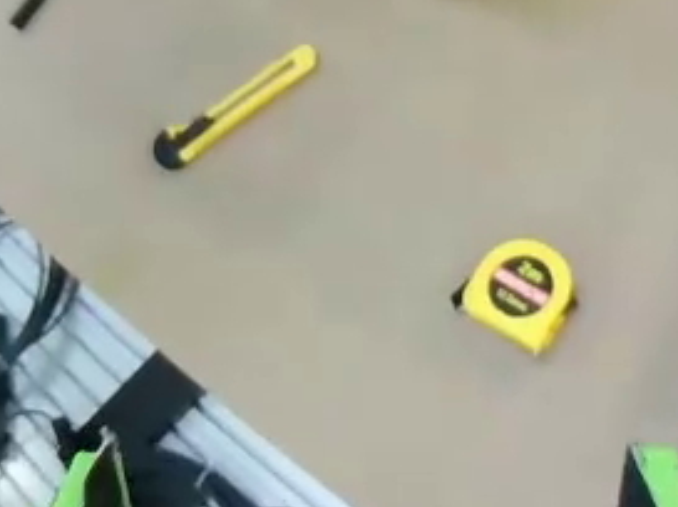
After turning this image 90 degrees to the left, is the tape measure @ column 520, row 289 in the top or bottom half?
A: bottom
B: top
B
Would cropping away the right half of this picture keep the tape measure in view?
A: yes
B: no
B
